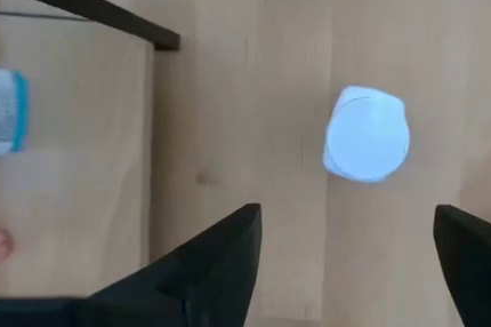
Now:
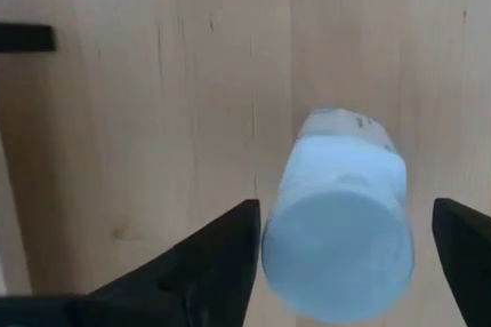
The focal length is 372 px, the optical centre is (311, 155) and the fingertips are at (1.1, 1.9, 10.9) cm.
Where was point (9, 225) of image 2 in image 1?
[148, 162]
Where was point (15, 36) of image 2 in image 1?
[166, 36]
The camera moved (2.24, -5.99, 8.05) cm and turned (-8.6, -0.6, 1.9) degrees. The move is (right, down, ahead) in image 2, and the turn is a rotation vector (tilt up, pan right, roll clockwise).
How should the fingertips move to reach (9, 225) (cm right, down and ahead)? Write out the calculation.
In image 1: (148, 162)
Lens distortion: small
With the camera's turn undone = (148, 162) rotated by (8.6, 0.6, -1.9) degrees = (151, 111)
Parallax in x = 151 - 9 = 142 px
Pixels from centre = 151 - 311 = -160 px
Depth = (focal length · move right - pixels from centre · move ahead) / parallax = (372 · 2.24 - (-160) · 8.05) / 142 = (833.28 - (-1288)) / 142 = 2121.28 / 142 = 14.9 cm
Right of the camera ≈ -12.3 cm
Down from the camera ≈ 2.9 cm
From the fingertips = (right, down, depth) - fingertips = (-12.3, 2.9, 14.9) - (1.1, 1.9, 10.9) = (-13.4, 1.0, 4.0) cm
Between the fingers? no
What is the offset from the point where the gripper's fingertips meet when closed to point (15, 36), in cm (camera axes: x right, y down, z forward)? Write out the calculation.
In image 1: (166, 36)
Lens distortion: small
With the camera's turn undone = (166, 36) rotated by (8.6, 0.6, -1.9) degrees = (157, -23)
Parallax in x = 157 - 15 = 142 px
Pixels from centre = 157 - 311 = -154 px
Depth = (focal length · move right - pixels from centre · move ahead) / parallax = (372 · 2.24 - (-154) · 8.05) / 142 = (833.28 - (-1239.7)) / 142 = 2072.98 / 142 = 14.6 cm
Right of the camera ≈ -11.8 cm
Down from the camera ≈ -4.8 cm
From the fingertips = (right, down, depth) - fingertips = (-11.8, -4.8, 14.6) - (1.1, 1.9, 10.9) = (-12.9, -6.7, 3.7) cm
Between the fingers? no
